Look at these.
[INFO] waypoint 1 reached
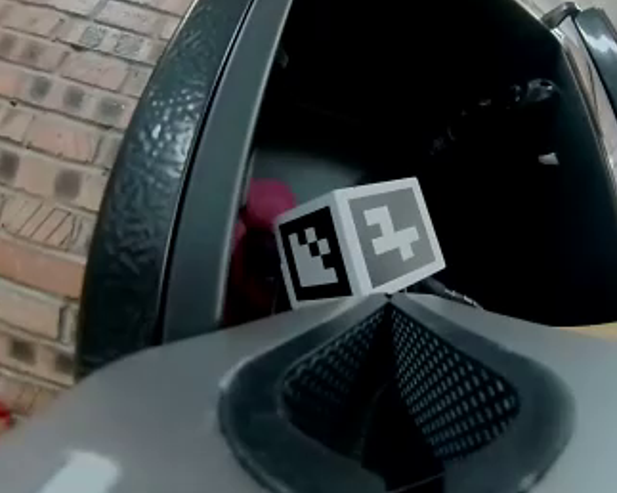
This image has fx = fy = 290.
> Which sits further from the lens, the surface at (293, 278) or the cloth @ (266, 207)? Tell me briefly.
The cloth @ (266, 207) lies farther out.
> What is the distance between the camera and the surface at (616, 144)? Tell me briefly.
Around 6.7 inches.
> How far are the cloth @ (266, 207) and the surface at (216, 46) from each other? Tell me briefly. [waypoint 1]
I'd say 9.3 inches.
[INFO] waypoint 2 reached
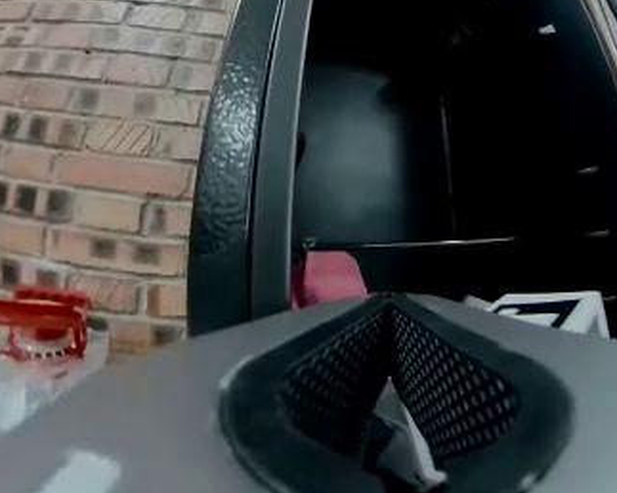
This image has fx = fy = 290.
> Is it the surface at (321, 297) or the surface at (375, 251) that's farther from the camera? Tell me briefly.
The surface at (375, 251).
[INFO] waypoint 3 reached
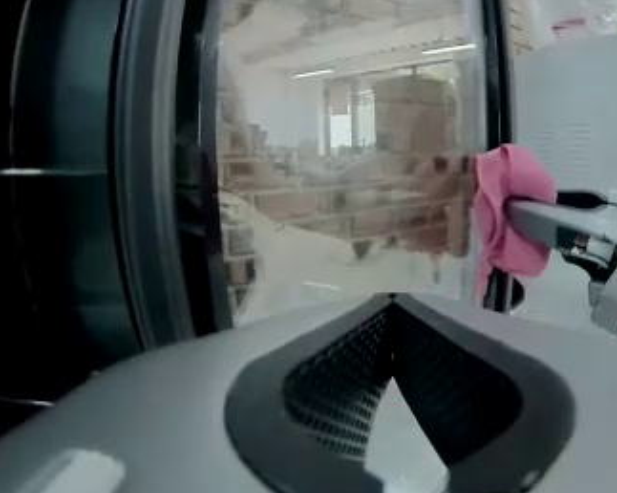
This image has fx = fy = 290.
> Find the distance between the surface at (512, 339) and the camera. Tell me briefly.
Roughly 2.7 inches.
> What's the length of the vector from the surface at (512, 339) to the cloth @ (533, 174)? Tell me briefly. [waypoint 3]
Roughly 8.5 inches.
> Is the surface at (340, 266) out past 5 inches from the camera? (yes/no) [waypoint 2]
Yes
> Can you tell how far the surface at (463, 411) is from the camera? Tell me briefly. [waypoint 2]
The camera is 3.0 inches from the surface at (463, 411).
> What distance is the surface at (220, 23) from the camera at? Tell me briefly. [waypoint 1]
Maybe 3.1 inches.
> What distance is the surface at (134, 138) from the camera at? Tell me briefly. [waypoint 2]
Roughly 17.3 inches.
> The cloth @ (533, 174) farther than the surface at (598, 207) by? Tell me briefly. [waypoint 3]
It's 1.6 inches deeper.
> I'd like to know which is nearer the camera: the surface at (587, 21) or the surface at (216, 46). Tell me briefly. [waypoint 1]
The surface at (216, 46), I think.
